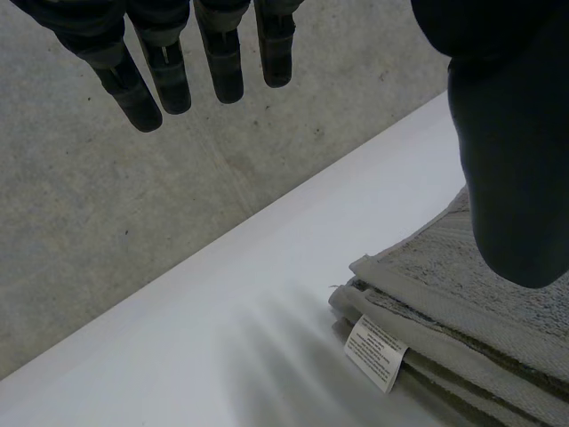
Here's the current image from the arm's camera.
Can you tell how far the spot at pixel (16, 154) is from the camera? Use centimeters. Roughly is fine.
Somewhere near 54cm.
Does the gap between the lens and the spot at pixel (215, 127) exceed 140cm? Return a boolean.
false
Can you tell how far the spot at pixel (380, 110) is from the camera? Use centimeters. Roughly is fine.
78cm.
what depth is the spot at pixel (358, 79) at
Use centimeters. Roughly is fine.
Roughly 75cm.
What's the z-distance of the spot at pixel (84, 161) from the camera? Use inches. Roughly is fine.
Roughly 23in.
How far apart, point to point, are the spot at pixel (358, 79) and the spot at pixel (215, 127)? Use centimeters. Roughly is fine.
Estimated: 33cm.
